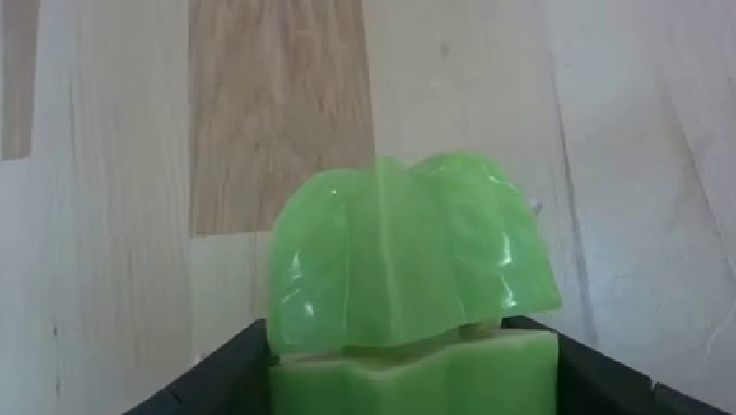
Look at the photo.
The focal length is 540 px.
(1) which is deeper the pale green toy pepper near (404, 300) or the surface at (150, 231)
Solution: the surface at (150, 231)
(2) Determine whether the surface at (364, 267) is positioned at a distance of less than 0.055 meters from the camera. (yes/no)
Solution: no
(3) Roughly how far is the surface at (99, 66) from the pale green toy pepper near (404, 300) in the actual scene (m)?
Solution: 0.110 meters
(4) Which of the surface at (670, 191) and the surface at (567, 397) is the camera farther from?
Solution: the surface at (670, 191)
